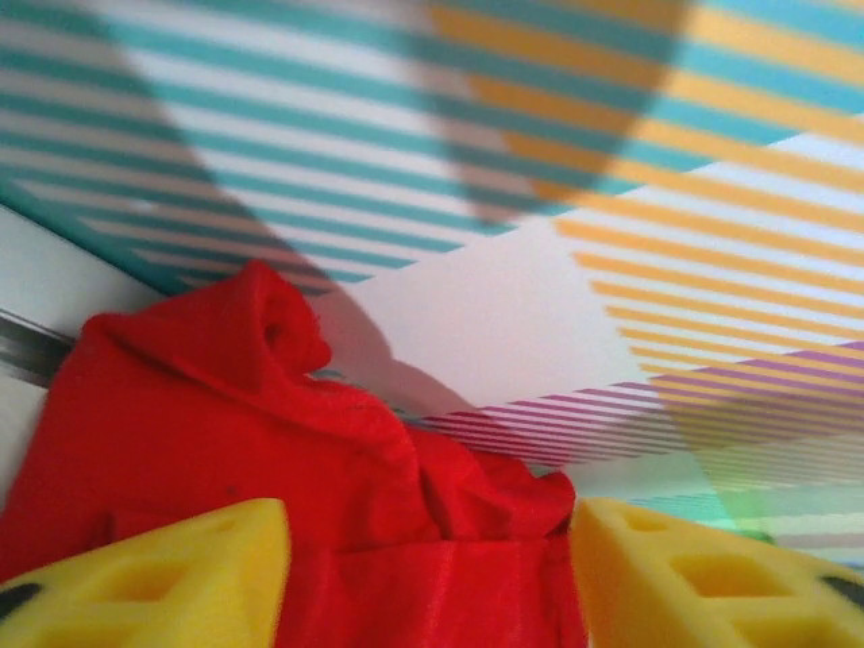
I need to move sideways to line up with the red cloth at column 184, row 408, and the move is 4.8 centimetres left.
Counting only the direction the gripper points, the red cloth at column 184, row 408 is ahead of the jaw tips by 1.8 centimetres.
Per the wrist feed, pointing the jaws at the red cloth at column 184, row 408 needs a move up.
